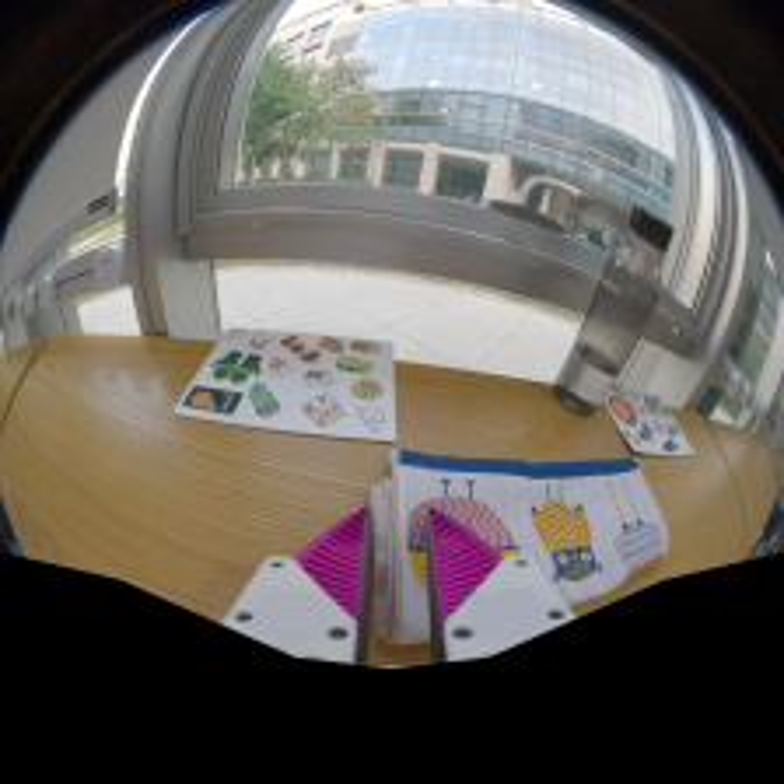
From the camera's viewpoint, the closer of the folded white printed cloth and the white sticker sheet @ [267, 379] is the folded white printed cloth.
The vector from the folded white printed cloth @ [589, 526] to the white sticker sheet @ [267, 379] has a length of 32.1 cm.
